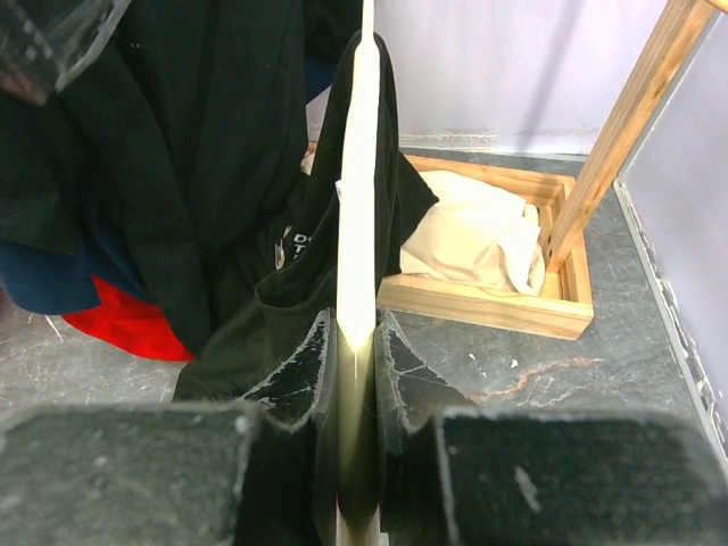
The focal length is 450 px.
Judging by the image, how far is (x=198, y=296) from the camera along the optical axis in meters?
0.416

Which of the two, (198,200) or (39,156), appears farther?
(198,200)

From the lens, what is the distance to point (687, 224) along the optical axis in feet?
1.897

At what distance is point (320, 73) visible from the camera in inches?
22.64

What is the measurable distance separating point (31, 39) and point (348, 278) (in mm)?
98

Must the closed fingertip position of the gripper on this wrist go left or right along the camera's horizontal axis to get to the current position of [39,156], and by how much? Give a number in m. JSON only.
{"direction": "left", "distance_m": 0.213}

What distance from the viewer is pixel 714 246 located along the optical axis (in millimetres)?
526

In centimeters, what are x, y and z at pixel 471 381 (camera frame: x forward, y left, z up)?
(48.3, -11.7, -11.7)

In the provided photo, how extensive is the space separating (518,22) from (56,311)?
0.630 metres

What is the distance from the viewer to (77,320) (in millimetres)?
413

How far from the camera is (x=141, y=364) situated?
0.489 m

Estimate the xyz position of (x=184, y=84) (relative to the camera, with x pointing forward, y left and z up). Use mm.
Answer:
(347, 141, 150)

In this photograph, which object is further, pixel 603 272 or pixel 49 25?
pixel 603 272

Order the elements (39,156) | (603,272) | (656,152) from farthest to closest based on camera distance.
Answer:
(656,152)
(603,272)
(39,156)

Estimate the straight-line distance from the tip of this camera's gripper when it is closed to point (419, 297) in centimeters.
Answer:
36.8

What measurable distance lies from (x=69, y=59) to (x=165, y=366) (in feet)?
1.408

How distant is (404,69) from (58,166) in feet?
1.622

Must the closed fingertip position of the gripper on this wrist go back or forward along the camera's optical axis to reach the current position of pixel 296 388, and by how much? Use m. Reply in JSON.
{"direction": "back", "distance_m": 0.065}

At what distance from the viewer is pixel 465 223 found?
0.521m

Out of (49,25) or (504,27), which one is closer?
(49,25)

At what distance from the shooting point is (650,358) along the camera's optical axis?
502 millimetres

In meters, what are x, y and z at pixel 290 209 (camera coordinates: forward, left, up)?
(0.508, 0.084, 0.074)

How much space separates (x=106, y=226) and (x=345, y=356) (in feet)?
1.113

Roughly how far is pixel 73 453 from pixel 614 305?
0.614m

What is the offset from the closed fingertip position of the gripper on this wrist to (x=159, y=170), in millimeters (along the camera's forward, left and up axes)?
(201, 160, 100)

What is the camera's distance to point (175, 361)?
1.606 ft

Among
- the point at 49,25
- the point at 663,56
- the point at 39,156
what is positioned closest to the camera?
the point at 49,25
